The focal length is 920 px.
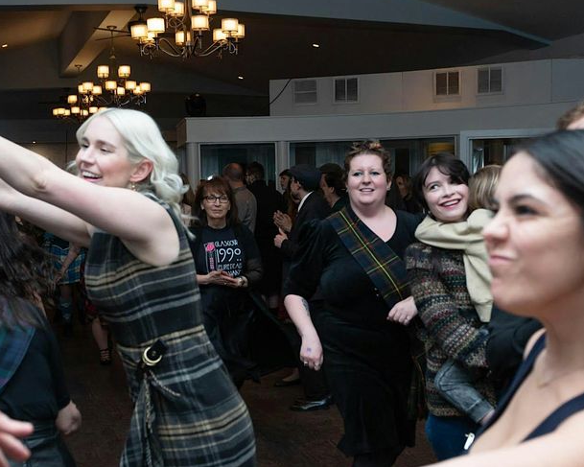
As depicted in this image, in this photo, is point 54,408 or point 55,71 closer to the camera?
point 54,408

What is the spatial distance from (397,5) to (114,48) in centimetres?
612

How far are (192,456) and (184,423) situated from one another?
0.07m

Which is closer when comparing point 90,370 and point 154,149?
point 154,149

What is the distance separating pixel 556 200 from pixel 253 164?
737cm

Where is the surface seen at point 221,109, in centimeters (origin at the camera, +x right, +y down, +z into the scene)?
(-163, -280, 2113)

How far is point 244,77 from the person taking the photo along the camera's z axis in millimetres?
18095

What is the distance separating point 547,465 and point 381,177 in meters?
2.44

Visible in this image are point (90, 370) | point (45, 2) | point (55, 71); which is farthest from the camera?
point (55, 71)

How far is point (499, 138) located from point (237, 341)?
25.2 feet

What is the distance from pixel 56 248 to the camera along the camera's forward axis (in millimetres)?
7502

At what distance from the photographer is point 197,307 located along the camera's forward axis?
195cm

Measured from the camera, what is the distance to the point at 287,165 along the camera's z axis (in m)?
12.2

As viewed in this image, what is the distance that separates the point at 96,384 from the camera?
6763 mm

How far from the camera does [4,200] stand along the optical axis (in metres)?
2.01

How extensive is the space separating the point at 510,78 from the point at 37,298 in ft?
35.5

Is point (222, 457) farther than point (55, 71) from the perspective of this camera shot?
No

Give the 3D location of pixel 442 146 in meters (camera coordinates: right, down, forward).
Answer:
(1.93, -1.11, 12.22)

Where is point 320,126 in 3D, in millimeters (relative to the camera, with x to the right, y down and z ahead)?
(364, -1400, 12288)

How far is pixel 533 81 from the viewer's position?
1199cm

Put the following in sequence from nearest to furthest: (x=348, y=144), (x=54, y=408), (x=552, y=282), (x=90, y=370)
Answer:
(x=552, y=282), (x=54, y=408), (x=90, y=370), (x=348, y=144)

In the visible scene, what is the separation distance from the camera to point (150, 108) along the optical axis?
20922 millimetres

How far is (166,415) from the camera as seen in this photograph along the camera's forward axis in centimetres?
194
